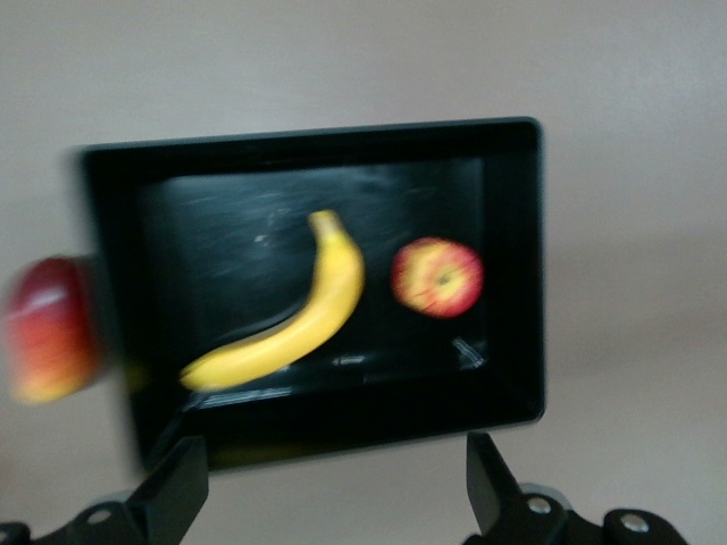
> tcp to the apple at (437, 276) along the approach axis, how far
Approx. 20.2 centimeters.
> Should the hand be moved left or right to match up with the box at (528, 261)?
Pretty sure it's right.
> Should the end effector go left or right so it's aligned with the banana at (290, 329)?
Left, I think.
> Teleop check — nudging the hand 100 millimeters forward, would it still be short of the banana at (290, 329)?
yes
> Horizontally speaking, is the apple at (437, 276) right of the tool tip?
yes
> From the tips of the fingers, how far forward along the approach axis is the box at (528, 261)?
About 19.5 centimeters, forward only.
